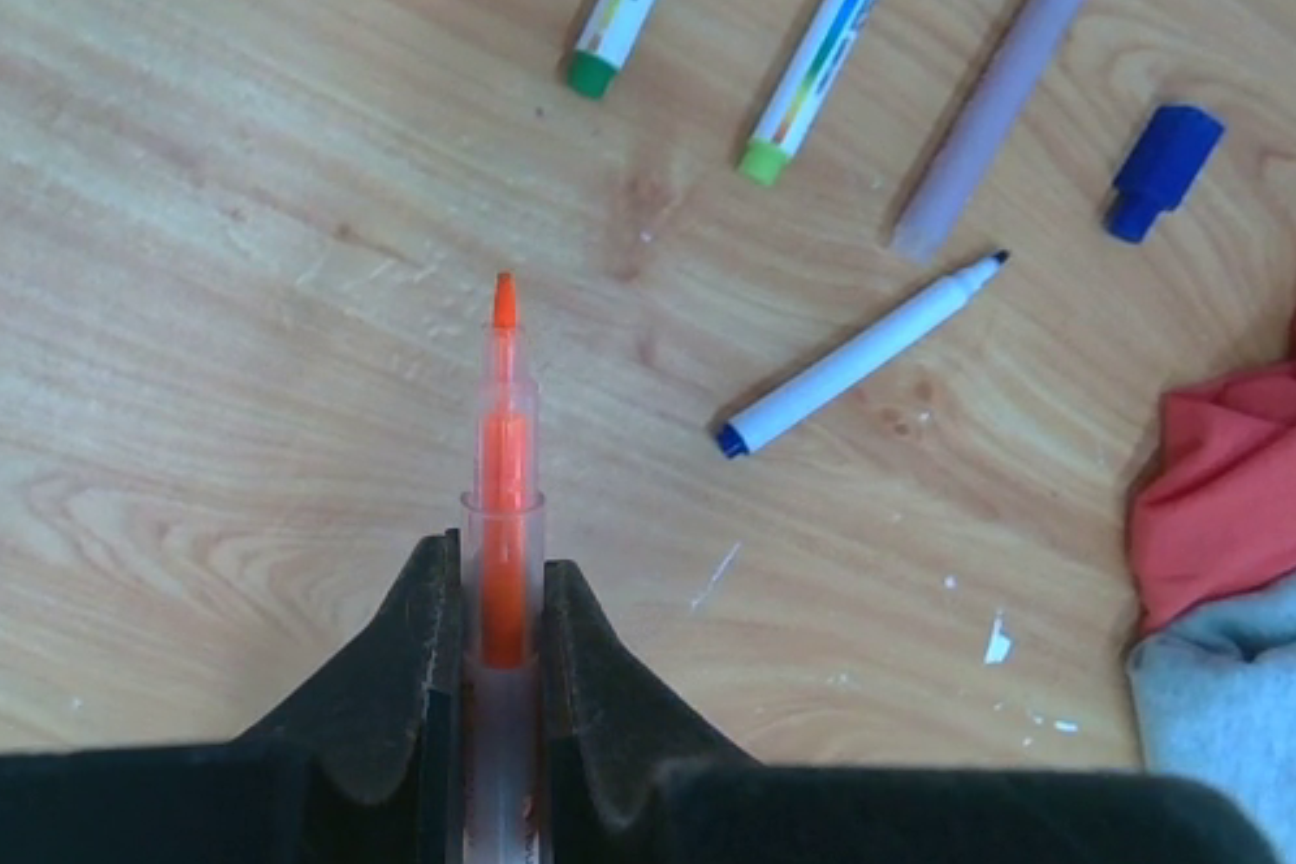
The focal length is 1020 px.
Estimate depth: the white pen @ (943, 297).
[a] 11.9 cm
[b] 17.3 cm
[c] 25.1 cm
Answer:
[c] 25.1 cm
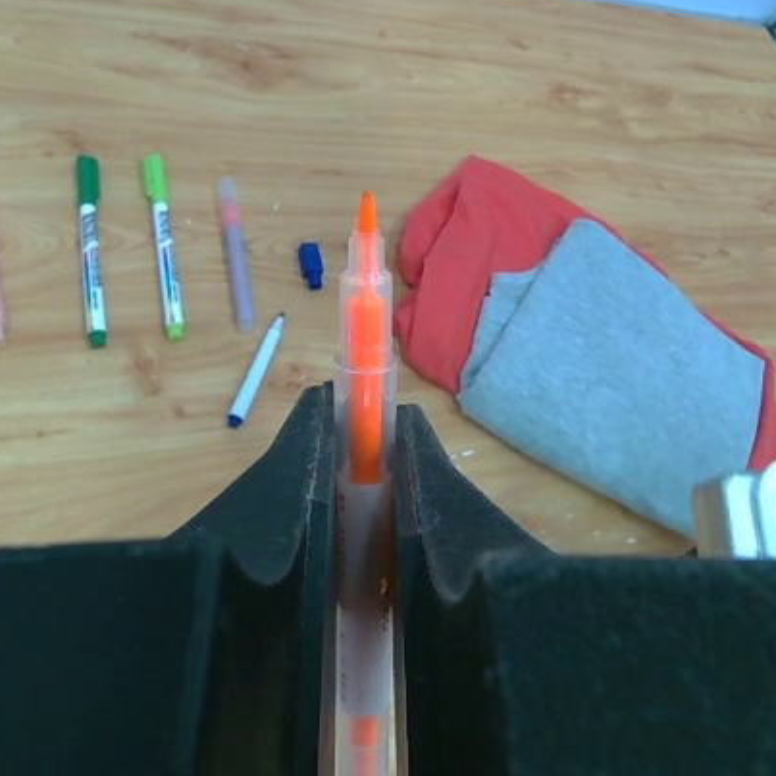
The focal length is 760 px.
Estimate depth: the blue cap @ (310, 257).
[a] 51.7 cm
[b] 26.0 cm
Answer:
[a] 51.7 cm
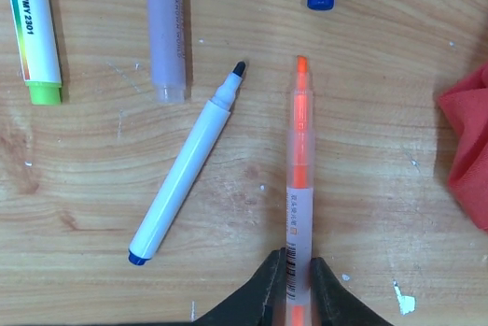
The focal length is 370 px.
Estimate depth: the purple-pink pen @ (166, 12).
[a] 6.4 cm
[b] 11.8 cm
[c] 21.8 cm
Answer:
[b] 11.8 cm
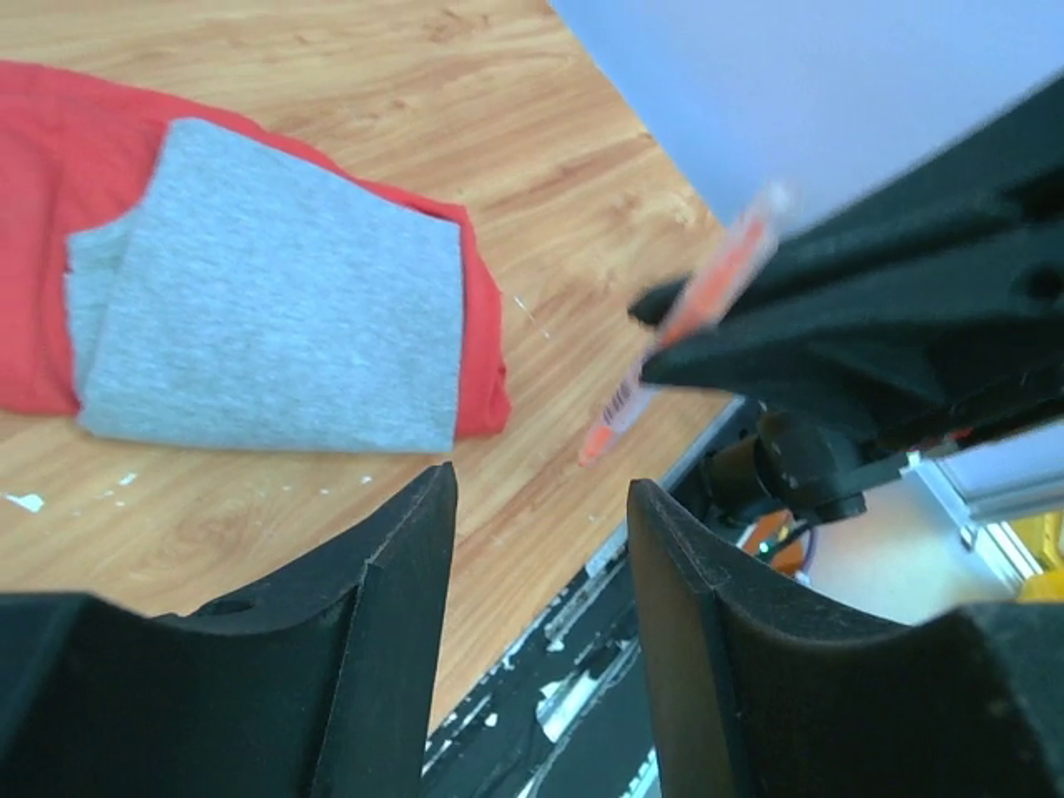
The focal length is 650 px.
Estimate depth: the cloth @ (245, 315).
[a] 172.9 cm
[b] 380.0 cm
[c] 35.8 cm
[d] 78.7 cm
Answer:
[c] 35.8 cm
